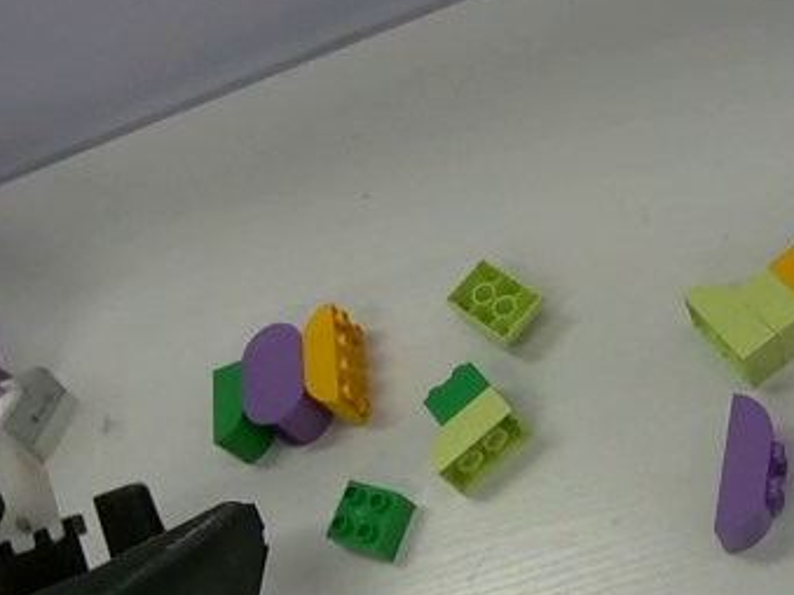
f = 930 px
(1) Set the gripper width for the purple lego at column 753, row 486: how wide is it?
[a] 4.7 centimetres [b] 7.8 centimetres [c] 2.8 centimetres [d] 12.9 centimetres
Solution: [c]
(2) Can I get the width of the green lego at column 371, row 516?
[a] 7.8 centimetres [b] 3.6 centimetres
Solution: [b]
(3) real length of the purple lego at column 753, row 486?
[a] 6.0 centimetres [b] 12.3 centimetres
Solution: [a]
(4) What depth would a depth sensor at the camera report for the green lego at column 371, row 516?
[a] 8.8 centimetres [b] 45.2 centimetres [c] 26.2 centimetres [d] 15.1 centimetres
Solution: [b]
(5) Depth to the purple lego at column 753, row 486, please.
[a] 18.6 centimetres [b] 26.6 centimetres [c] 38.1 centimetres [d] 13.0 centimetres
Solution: [c]
